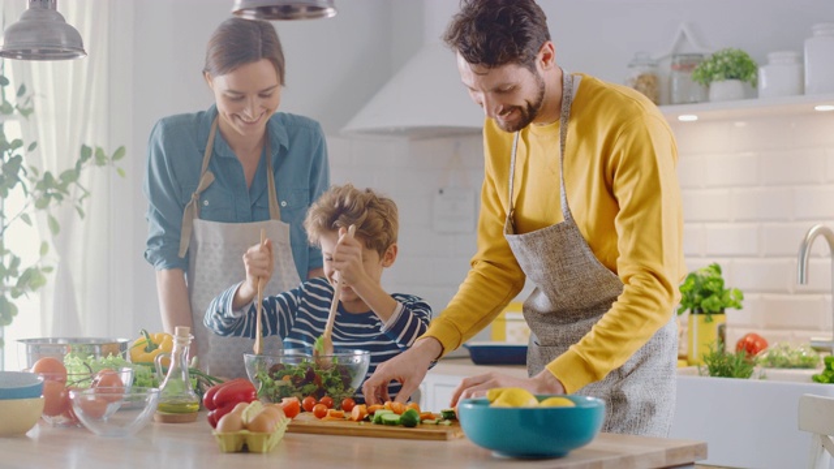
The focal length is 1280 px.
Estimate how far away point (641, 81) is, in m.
4.426
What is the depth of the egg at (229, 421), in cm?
203.3
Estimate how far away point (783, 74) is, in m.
4.051
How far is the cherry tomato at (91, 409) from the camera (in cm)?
222.3
